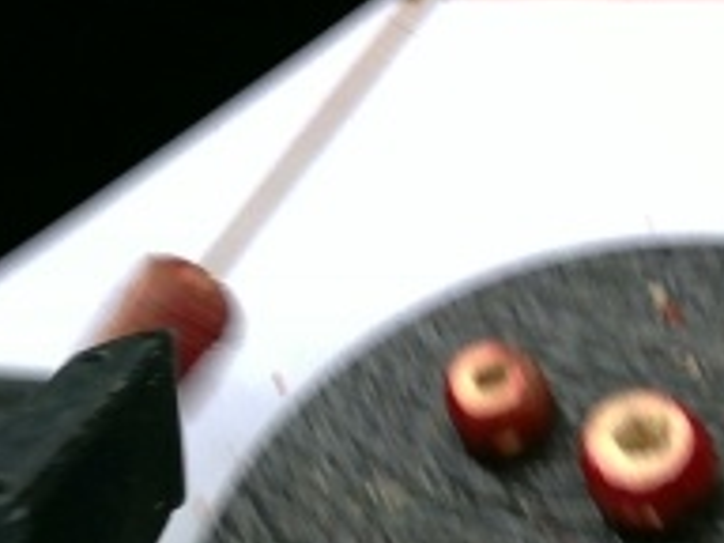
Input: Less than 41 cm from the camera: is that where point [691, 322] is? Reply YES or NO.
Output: YES.
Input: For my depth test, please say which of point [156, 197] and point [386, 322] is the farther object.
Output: Point [156, 197].
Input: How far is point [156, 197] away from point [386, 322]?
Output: 23.8 cm.
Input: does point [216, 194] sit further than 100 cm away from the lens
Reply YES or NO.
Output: NO.
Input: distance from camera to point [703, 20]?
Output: 39.2 cm.
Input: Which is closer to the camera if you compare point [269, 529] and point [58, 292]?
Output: Point [269, 529].
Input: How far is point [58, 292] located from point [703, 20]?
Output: 35.5 cm.
